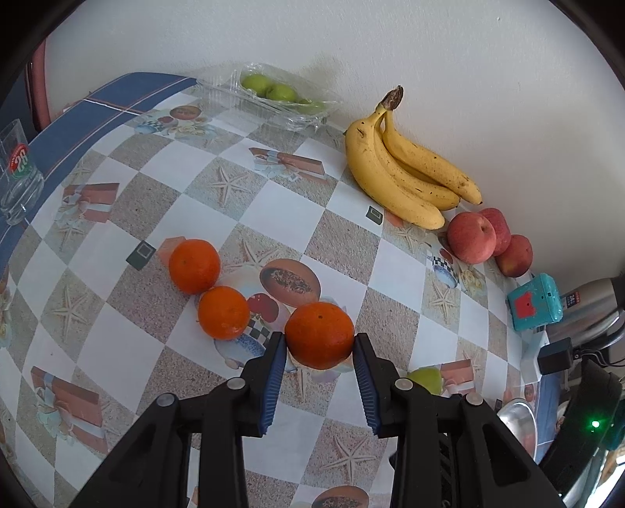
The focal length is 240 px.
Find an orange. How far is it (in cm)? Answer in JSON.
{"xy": [319, 335], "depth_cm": 10.9}
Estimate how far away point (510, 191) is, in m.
0.300
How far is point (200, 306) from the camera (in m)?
0.141
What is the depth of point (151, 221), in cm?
17.3
